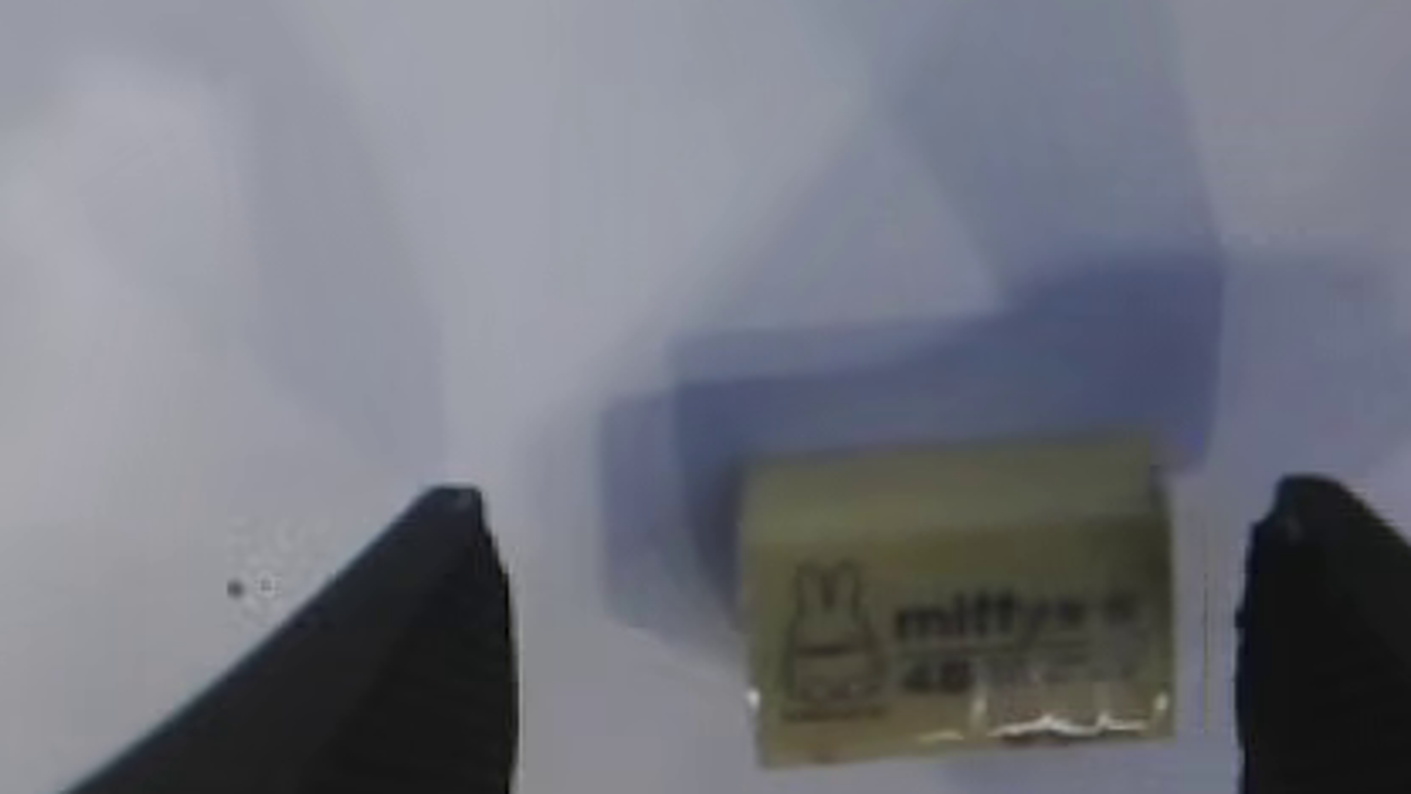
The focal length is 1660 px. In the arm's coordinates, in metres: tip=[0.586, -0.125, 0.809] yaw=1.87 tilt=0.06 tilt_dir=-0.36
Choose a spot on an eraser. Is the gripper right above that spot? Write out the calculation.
Eraser: pixel (958, 646)
Going straight down, the gripper lands at: (869, 532)
Offset right in the picture ≈ 0.006 m
Offset up in the picture ≈ -0.009 m
Picture right, in the arm's axes = (cos(yaw), sin(yaw)) = (cos(1.87), sin(1.87)) = (-0.295, 0.956)
Picture up, in the arm's axes = (-sin(yaw), cos(yaw)) = (-0.956, -0.295)
Move = offset right × picture right + offset up × picture up = 0.006 × (-0.295, 0.956) + (-0.009) × (-0.956, -0.295) = (0.007, 0.008) m
Goal = tip + move = (0.586, -0.125) + (0.007, 0.008) = (0.593, -0.117) m
Length of the move = √(0.007² + 0.008²) = 0.011 m
Lined up (within 0.02 m)? 0.011 < 0.02, so yes
